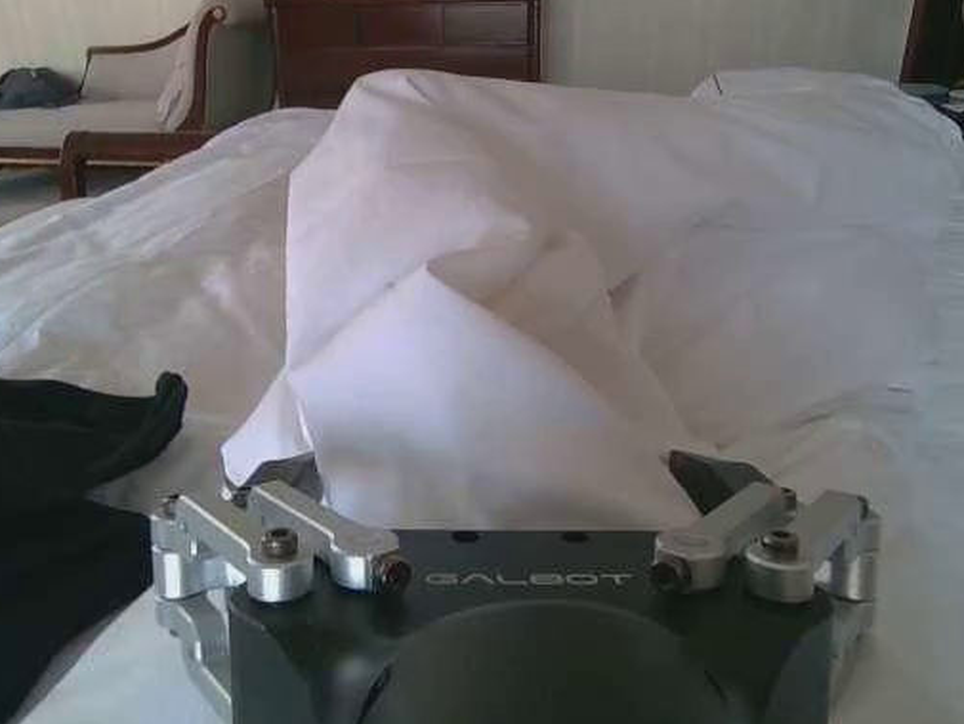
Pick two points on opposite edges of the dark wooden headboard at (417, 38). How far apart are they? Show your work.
Physical size ≈ 110.9 cm
Edge pixels: (278, 52), (538, 26)
Apparent size = √((538 − 278)² + (52 − 26)²) = 261 px
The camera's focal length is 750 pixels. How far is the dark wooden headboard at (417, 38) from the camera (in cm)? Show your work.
Distance from the camera = focal length × physical size ÷ apparent size = 750 × 110.9 ÷ 261 = 318.7 cm
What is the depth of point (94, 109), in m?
3.48
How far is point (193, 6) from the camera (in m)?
3.66
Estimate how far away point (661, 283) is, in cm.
36.0
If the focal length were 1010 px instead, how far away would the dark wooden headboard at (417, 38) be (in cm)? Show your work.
Distance from the camera = focal length × physical size ÷ apparent size = 1010 × 110.9 ÷ 261 = 429.2 cm
